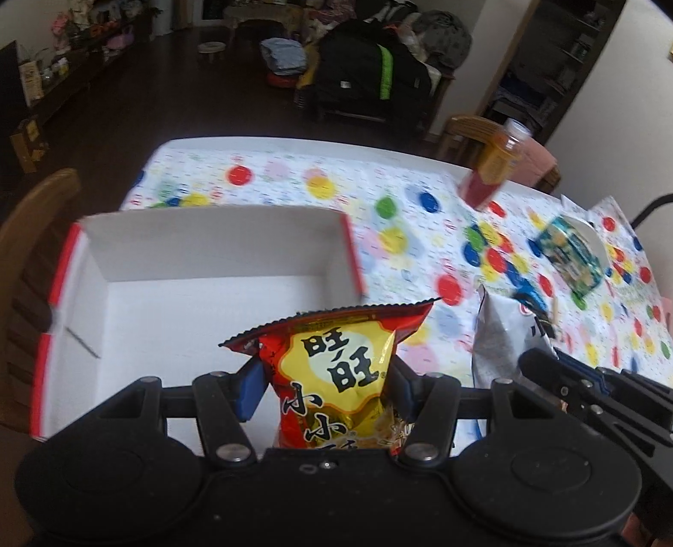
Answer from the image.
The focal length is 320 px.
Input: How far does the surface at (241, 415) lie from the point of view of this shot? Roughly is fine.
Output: Estimated at 100 mm.
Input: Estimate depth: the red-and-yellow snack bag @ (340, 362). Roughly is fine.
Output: It's 129 mm away.
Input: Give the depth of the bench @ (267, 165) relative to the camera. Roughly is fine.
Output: Roughly 495 mm.
